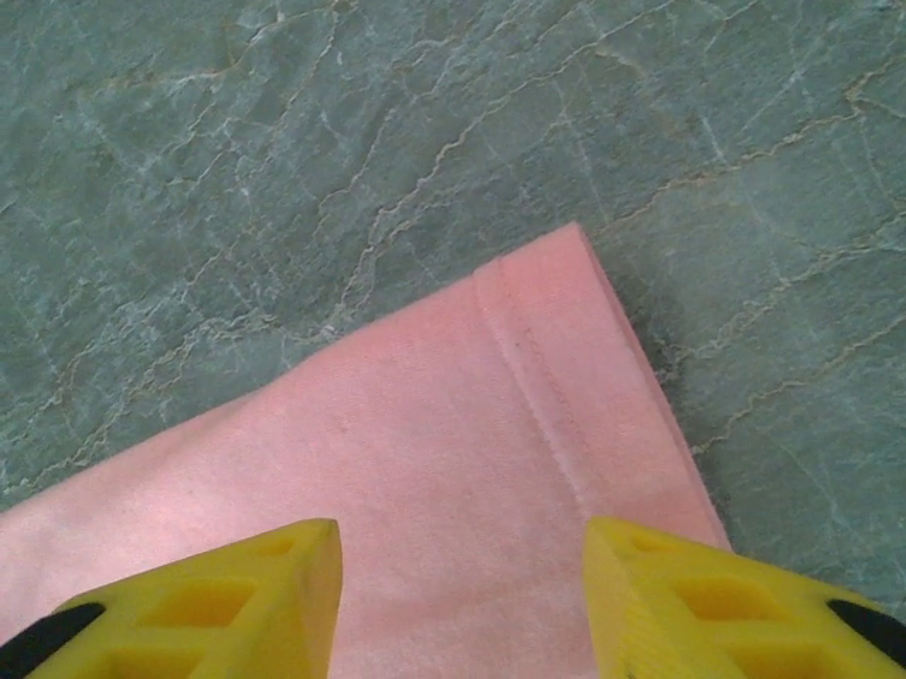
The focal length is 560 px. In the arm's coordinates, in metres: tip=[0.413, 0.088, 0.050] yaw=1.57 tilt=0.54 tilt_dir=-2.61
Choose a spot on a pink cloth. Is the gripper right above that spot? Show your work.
Pink cloth: pixel (496, 413)
Where the gripper would land: (488, 508)
Offset right in the image ~ 0.002 m
Offset up in the image ~ 0.020 m
Image right, in the arm's axes = (cos(yaw), sin(yaw)) = (cos(1.57), sin(1.57)) = (0.001, 1.000)
Image up, in the arm's axes = (-sin(yaw), cos(yaw)) = (-1.000, 0.001)
Move = offset right * image right + offset up * image up = 0.002 * (0.001, 1.000) + 0.020 * (-1.000, 0.001) = (-0.020, 0.002) m
Goal = tip + move = (0.413, 0.088) + (-0.020, 0.002) = (0.393, 0.090) m
Length of the move = sqrt((-0.020)**2 + 0.002**2) = 0.02010 m
Lined up (within 0.02 m)? 0.02010 >= 0.02, so no
